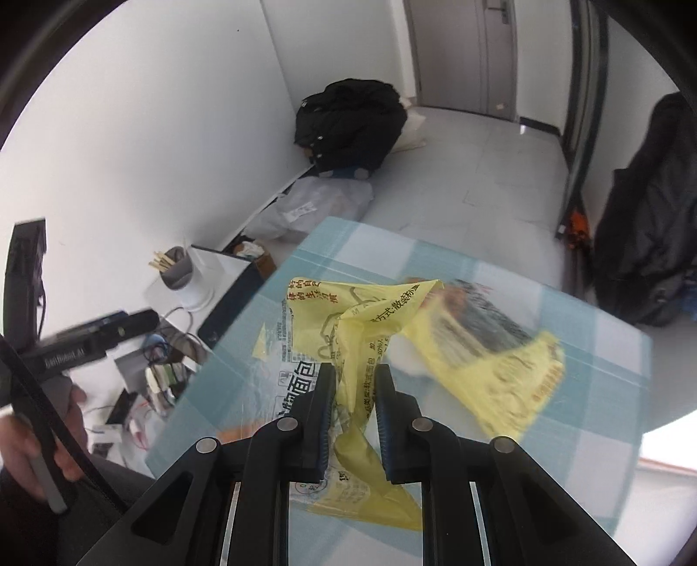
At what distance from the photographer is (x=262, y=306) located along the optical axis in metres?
0.276

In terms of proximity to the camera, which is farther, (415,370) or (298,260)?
(298,260)

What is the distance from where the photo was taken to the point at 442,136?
137.9 centimetres

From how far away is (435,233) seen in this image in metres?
0.894

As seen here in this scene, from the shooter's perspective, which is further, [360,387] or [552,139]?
[552,139]

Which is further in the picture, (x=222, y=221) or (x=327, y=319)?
(x=222, y=221)

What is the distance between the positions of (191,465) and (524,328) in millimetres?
219

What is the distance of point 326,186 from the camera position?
0.943 m

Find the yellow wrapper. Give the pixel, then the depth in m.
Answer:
(370, 322), 0.112 m

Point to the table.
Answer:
(588, 357)

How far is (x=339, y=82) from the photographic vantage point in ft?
2.773

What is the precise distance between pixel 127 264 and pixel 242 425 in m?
0.757

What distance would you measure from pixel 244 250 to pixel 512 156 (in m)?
1.460

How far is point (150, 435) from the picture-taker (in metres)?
0.559

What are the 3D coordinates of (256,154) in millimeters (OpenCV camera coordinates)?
(-390, -581, 885)

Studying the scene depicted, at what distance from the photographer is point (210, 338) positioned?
585mm

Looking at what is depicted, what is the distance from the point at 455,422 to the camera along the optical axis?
0.182m

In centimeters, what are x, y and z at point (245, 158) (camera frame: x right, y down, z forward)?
(-42.0, -54.7, 85.4)

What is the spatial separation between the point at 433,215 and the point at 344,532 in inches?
39.16
